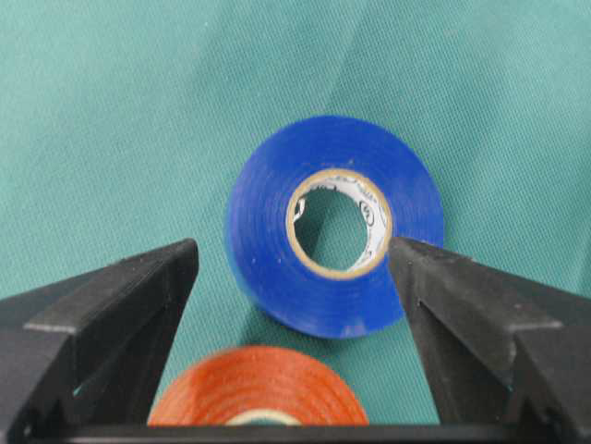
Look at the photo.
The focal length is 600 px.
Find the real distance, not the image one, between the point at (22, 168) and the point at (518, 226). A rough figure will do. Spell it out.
eighteen centimetres
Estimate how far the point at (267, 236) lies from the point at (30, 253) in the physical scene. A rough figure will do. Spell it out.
eight centimetres
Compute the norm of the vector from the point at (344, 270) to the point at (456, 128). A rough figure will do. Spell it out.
seven centimetres
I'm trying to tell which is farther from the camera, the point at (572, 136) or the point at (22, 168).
the point at (572, 136)
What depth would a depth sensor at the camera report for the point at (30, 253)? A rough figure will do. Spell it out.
nineteen centimetres
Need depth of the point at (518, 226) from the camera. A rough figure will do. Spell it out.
twenty-three centimetres
